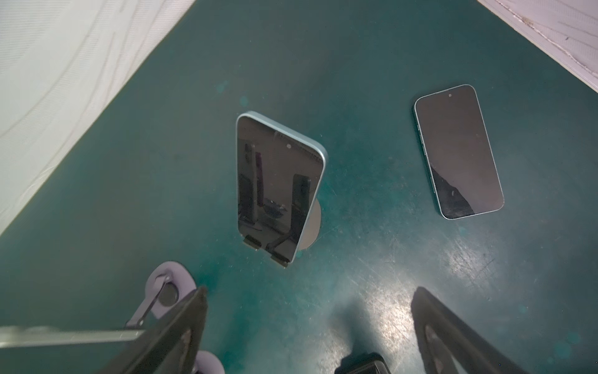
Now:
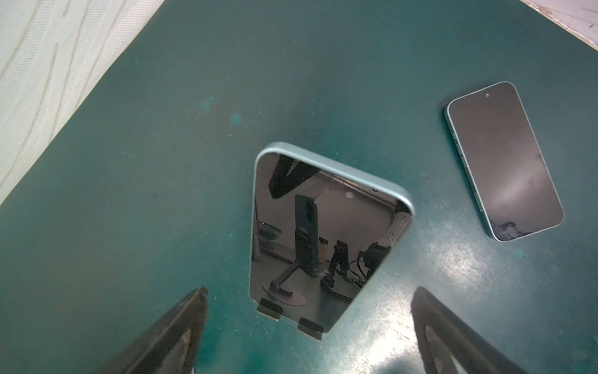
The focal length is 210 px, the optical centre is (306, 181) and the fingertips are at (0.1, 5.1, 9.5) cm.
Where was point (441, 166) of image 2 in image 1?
[406, 152]
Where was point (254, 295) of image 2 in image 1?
[242, 231]
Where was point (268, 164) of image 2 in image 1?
[245, 125]
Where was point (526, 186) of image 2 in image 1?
[474, 175]
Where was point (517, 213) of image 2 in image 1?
[464, 196]
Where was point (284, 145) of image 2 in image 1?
[254, 113]
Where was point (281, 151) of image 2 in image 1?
[250, 116]
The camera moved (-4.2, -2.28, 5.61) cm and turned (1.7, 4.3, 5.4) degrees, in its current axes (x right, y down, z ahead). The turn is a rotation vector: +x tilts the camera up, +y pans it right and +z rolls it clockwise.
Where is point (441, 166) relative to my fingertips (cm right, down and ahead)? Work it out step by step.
In image 1: (406, 152)
Lens distortion: small
With the camera's turn undone = (406, 152) rotated by (-1.7, -4.3, -5.4) degrees = (384, 151)
Disparity in x = 384 − 441 = -57 px
Pixels from centre = 384 − 306 = 78 px
Depth = (focal length × move right − pixels from centre × move ahead) / disparity = (210 × (-4.2) − 78 × 5.61) / (-57) = (-882 − 437.58) / (-57) = -1319.58 / (-57) = 23.2 cm
Right of the camera = (x − centre x) × depth / focal length = (441 − 306) × 23.2 / 210 = 14.9 cm
Down from the camera = (y − centre y) × depth / focal length = (166 − 181) × 23.2 / 210 = -1.7 cm
From the fingertips = (right, down, depth) − fingertips = (14.9, -1.7, 23.2) − (0.1, 5.1, 9.5) = (14.8, -6.8, 13.7) cm
Would closing now pinch that exact spot? no
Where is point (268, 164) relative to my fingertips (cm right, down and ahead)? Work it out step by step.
In image 1: (245, 125)
Lens distortion: small
With the camera's turn undone = (245, 125) rotated by (-1.7, -4.3, -5.4) degrees = (223, 137)
Disparity in x = 223 − 268 = -45 px
Pixels from centre = 223 − 306 = -83 px
Depth = (focal length × move right − pixels from centre × move ahead) / disparity = (210 × (-4.2) − (-83) × 5.61) / (-45) = (-882 − (-465.63)) / (-45) = -416.37 / (-45) = 9.3 cm
Right of the camera = (x − centre x) × depth / focal length = (268 − 306) × 9.3 / 210 = -1.7 cm
Down from the camera = (y − centre y) × depth / focal length = (164 − 181) × 9.3 / 210 = -0.8 cm
From the fingertips = (right, down, depth) − fingertips = (-1.7, -0.8, 9.3) − (0.1, 5.1, 9.5) = (-1.8, -5.9, -0.2) cm
Would closing now pinch that exact spot? no
